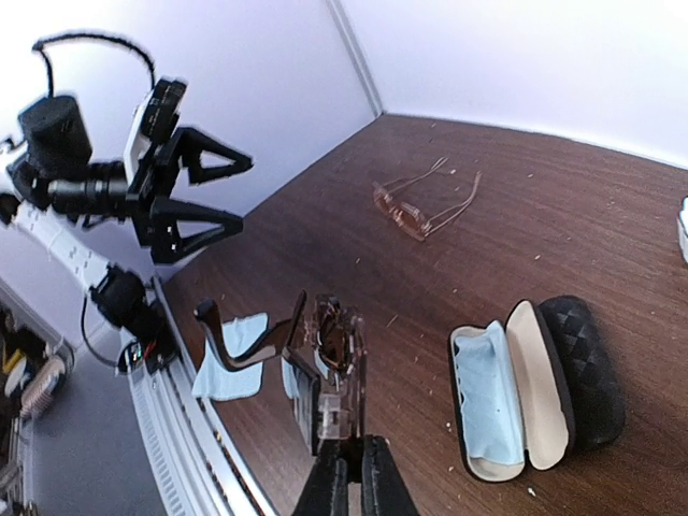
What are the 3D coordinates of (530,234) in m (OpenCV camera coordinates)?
(0.237, -0.027, 0.438)

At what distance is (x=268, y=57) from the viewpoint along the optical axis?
0.744 meters

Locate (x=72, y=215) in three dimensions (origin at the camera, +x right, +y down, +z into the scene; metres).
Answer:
(-0.271, -0.039, 0.285)

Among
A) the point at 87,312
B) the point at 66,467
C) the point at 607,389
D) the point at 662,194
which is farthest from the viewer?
the point at 87,312

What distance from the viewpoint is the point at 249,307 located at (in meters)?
0.551

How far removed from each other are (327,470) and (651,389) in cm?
34.0

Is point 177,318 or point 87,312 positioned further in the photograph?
point 87,312

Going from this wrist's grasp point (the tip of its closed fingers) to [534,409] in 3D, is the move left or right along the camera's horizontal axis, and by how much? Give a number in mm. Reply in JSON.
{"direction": "right", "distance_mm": 152}

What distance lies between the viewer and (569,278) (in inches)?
14.47

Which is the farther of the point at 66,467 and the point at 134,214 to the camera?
the point at 66,467

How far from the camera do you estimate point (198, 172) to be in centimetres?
36.5

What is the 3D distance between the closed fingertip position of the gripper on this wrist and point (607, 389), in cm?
26.1

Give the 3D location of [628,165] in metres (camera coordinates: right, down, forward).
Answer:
(0.442, -0.143, 0.448)

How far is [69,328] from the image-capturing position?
655 mm

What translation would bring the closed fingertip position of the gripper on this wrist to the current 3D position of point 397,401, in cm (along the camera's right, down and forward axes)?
(4.7, 9.5, 26.0)

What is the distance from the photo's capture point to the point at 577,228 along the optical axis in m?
0.412

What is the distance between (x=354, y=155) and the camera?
80.0cm

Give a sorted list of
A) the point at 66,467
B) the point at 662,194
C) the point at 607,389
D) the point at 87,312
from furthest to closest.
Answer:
the point at 87,312, the point at 66,467, the point at 662,194, the point at 607,389

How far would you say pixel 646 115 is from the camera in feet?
1.360

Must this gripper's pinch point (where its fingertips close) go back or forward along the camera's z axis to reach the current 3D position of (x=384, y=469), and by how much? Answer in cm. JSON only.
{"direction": "back", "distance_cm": 2.0}

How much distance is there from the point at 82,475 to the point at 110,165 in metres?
0.496

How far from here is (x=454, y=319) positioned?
397 millimetres

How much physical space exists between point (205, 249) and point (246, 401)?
0.425m

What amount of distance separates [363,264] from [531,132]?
41.9 centimetres

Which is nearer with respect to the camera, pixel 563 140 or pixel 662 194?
pixel 662 194

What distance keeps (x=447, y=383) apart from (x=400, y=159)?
0.483 metres

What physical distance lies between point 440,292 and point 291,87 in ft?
2.082
